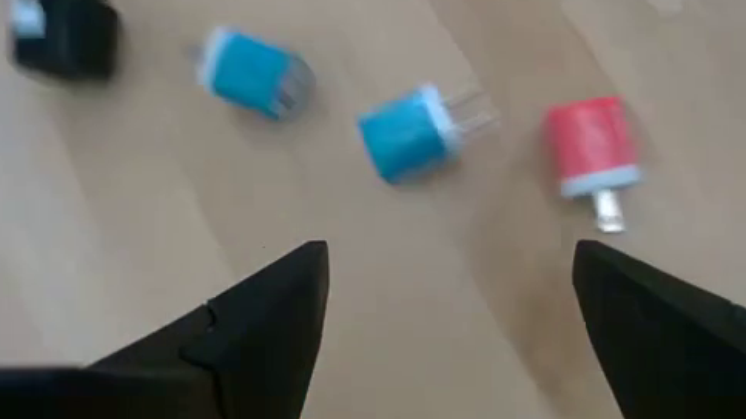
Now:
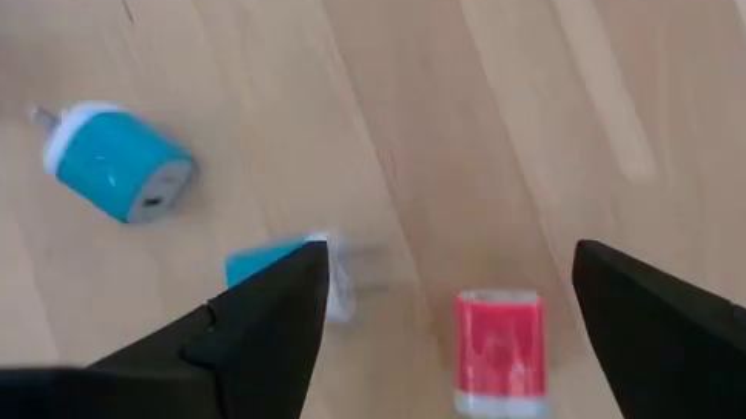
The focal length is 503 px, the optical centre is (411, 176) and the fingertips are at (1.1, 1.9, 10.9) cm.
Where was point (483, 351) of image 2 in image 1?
[575, 142]
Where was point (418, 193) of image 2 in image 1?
[491, 52]
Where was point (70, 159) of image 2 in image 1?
[221, 72]
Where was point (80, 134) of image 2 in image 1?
[226, 52]
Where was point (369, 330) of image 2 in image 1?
[473, 167]
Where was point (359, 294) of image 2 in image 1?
[462, 136]
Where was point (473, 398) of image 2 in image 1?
[574, 180]
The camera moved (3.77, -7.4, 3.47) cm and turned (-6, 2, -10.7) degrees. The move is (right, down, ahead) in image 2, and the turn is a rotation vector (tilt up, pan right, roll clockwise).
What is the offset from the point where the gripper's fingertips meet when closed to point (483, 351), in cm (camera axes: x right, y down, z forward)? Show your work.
Same point in image 1: (575, 142)
Lens distortion: small
Without the rotation = (575, 142) rotated by (6, -2, 10.7) degrees = (566, 119)
Parallax in y = 119 − 351 = -232 px
Pixels from centre = 119 − 176 = -57 px
Depth = (focal length × move down − pixels from centre × move ahead) / parallax = (503 × (-7.4) − (-57) × 3.47) / (-232) = (-3722.2 − (-197.79)) / (-232) = -3524.41 / (-232) = 15.2 cm
Right of the camera = (x − centre x) × depth / focal length = (483 − 411) × 15.2 / 503 = 2.2 cm
Down from the camera = (y − centre y) × depth / focal length = (351 − 176) × 15.2 / 503 = 5.3 cm
Offset = (right, down, depth) − fingertips = (2.2, 5.3, 15.2) − (1.1, 1.9, 10.9) = (1.1, 3.4, 4.3) cm
Would the fingertips close on that exact spot? no
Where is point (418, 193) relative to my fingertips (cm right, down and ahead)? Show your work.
Same point in image 1: (491, 52)
Lens distortion: small
Without the rotation = (491, 52) rotated by (6, -2, 10.7) degrees = (502, 12)
Parallax in y = 12 − 193 = -181 px
Pixels from centre = 12 − 176 = -164 px
Depth = (focal length × move down − pixels from centre × move ahead) / parallax = (503 × (-7.4) − (-164) × 3.47) / (-181) = (-3722.2 − (-569.08)) / (-181) = -3153.12 / (-181) = 17.4 cm
Right of the camera = (x − centre x) × depth / focal length = (418 − 411) × 17.4 / 503 = 0.2 cm
Down from the camera = (y − centre y) × depth / focal length = (193 − 176) × 17.4 / 503 = 0.6 cm
Offset = (right, down, depth) − fingertips = (0.2, 0.6, 17.4) − (1.1, 1.9, 10.9) = (-0.9, -1.3, 6.5) cm
Would the fingertips close on that exact spot? no
